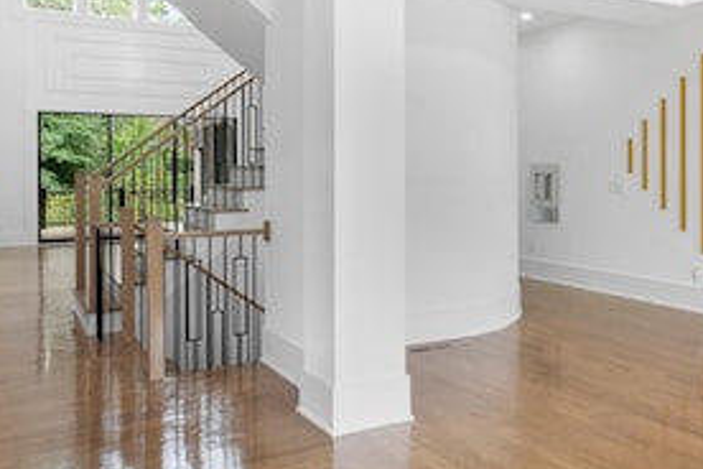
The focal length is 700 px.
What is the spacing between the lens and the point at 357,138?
3854 mm

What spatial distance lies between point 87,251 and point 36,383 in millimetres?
2737

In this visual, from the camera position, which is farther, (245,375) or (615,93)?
(615,93)

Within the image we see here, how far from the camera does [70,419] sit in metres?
4.14

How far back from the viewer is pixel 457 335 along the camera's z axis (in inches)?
239

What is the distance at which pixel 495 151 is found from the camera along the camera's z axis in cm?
630

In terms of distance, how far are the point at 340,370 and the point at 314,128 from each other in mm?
1352

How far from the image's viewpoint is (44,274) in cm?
933

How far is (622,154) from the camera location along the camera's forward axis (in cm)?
767

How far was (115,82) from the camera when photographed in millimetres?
12600

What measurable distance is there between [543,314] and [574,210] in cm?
196

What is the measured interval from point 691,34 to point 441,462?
5468 millimetres

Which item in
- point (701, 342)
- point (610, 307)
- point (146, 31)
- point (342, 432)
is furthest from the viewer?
point (146, 31)

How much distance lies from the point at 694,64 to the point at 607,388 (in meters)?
3.93

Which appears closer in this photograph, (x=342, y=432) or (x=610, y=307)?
(x=342, y=432)

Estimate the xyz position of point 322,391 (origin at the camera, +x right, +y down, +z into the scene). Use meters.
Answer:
(-0.15, 0.84, 4.02)

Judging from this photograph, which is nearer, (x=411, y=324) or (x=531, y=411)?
(x=531, y=411)

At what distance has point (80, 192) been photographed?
7.60 metres

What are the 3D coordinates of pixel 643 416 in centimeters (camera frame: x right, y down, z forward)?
(171, 104, 415)

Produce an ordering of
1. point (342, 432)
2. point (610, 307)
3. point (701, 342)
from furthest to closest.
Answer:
point (610, 307) → point (701, 342) → point (342, 432)

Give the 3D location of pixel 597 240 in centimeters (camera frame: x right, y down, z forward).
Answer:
(287, 4, 807)

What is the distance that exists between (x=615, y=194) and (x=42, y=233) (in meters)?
9.79

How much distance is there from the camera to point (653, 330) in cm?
627
